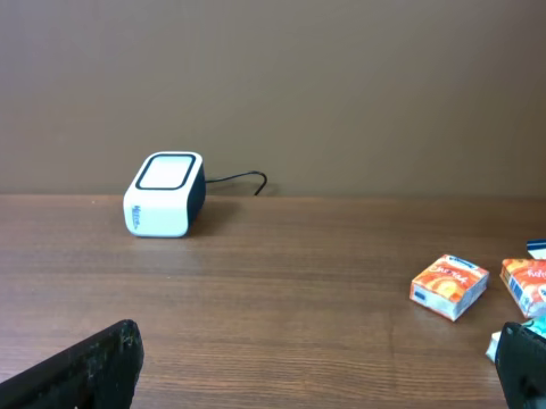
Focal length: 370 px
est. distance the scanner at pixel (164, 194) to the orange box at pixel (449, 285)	374 mm.
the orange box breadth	63 mm.
